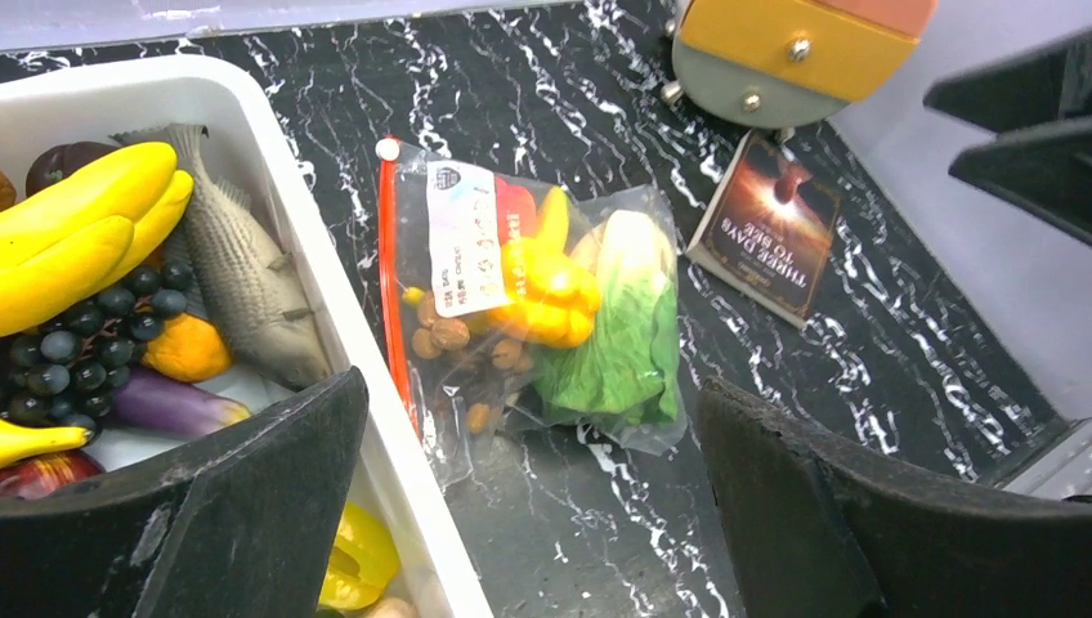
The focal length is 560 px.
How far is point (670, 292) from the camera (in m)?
0.41
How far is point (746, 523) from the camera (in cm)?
11.3
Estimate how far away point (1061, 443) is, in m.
0.60
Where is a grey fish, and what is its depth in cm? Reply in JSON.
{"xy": [247, 280], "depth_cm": 35.8}
